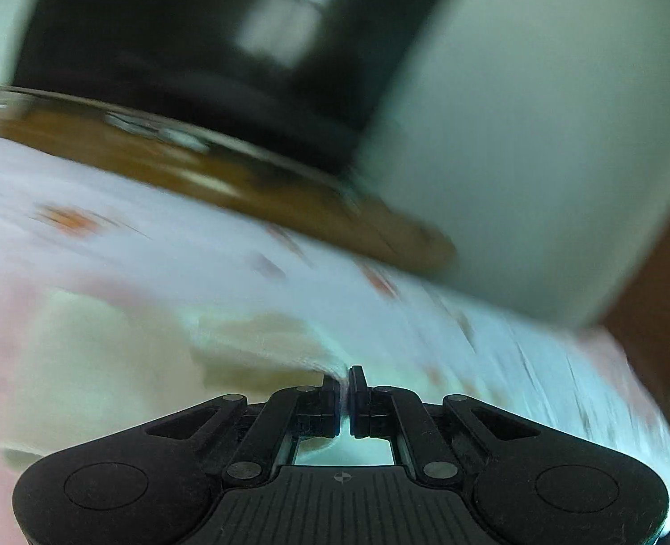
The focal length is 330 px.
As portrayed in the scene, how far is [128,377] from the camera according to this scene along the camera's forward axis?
179 mm

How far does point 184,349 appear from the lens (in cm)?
22.1

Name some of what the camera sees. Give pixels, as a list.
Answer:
- pale garment [263, 342]

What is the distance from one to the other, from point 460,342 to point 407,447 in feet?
1.300

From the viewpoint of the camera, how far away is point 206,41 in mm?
617

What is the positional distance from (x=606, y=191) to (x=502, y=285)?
742mm

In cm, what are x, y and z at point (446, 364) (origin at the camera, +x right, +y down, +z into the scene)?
(13.3, 10.8, 37.2)

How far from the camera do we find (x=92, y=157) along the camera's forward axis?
1.971 feet

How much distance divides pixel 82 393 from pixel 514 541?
21.8 centimetres

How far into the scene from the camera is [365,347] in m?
0.330

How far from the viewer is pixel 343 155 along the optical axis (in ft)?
2.668

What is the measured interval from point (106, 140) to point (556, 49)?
1.546 meters

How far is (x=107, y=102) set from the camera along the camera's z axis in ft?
2.124

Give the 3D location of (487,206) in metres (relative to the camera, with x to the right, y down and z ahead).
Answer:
(0.593, -0.266, 1.195)

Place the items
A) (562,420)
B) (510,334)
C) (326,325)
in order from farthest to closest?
(510,334)
(562,420)
(326,325)

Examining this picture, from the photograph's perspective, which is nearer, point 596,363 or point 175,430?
point 175,430

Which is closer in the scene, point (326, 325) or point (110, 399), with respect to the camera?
point (110, 399)

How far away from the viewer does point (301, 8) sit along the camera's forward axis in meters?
0.600
